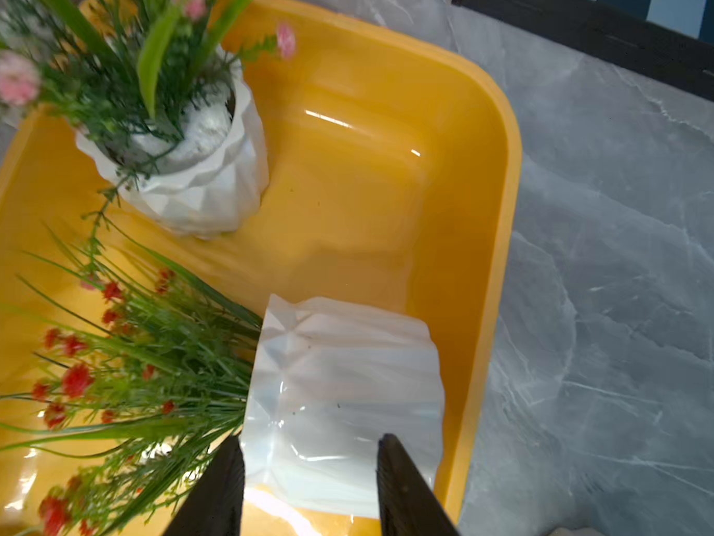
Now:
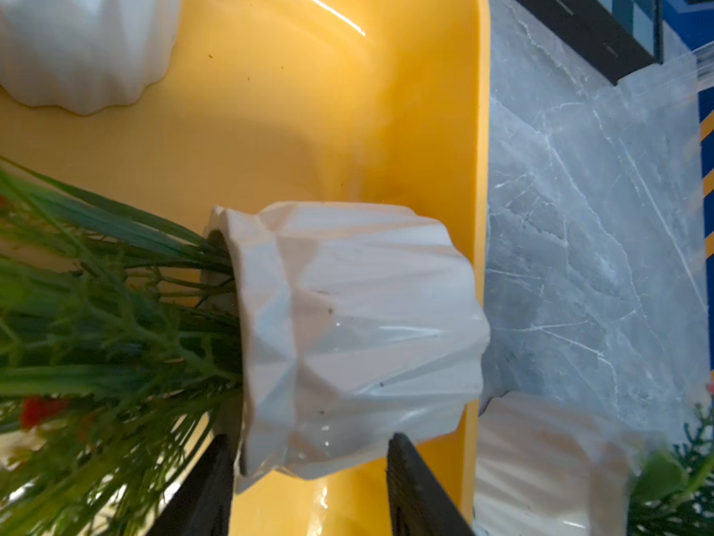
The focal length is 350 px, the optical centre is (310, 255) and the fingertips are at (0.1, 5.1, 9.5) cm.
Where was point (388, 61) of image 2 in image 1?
[436, 180]
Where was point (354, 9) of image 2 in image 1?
[411, 139]
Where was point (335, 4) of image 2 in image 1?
[395, 136]
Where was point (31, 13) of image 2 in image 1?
[170, 213]
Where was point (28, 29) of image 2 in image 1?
[169, 218]
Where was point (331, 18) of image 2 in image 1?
[392, 148]
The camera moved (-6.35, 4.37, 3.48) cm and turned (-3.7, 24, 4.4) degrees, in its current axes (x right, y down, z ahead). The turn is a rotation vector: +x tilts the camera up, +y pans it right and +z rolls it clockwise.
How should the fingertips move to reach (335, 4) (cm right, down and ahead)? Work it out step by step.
Same point in image 1: (395, 136)
Lens distortion: small
With the camera's turn undone = (395, 136) rotated by (3.7, -24, -4.4) degrees = (236, 110)
Shift in y = 110 - 4 = 106 px
Pixels from centre = 110 - 255 = -145 px
Depth = (focal length × move down - pixels from centre × move ahead) / shift = (350 × 4.37 - (-145) × 3.48) / 106 = (1529.5 - (-504.6)) / 106 = 2034.1 / 106 = 19.2 cm
Right of the camera ≈ 1.4 cm
Down from the camera ≈ -12.8 cm
Offset = (right, down, depth) - fingertips = (1.4, -12.8, 19.2) - (0.1, 5.1, 9.5) = (1.3, -17.9, 9.7) cm
Between the fingers? no
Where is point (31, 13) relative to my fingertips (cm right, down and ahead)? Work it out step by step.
Same point in image 1: (170, 213)
Lens distortion: small
With the camera's turn undone = (170, 213) rotated by (3.7, -24, -4.4) degrees = (-59, 193)
Shift in y = 193 - 13 = 180 px
Pixels from centre = 193 - 255 = -62 px
Depth = (focal length × move down - pixels from centre × move ahead) / shift = (350 × 4.37 - (-62) × 3.48) / 180 = (1529.5 - (-215.76)) / 180 = 1745.26 / 180 = 9.7 cm
Right of the camera ≈ -7.8 cm
Down from the camera ≈ -6.3 cm
Offset = (right, down, depth) - fingertips = (-7.8, -6.3, 9.7) - (0.1, 5.1, 9.5) = (-7.9, -11.4, 0.2) cm
Between the fingers? no
